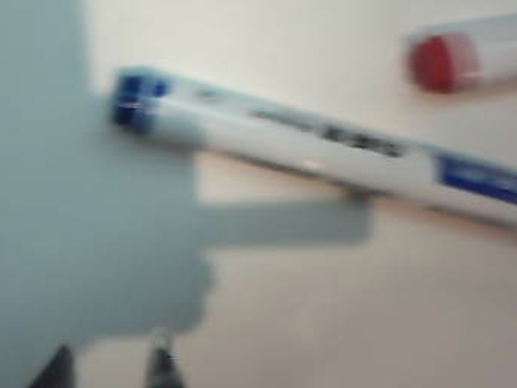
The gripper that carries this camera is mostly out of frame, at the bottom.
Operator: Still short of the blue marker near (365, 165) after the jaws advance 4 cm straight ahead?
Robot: Yes.
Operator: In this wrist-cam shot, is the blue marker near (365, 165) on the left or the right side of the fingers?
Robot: Right.
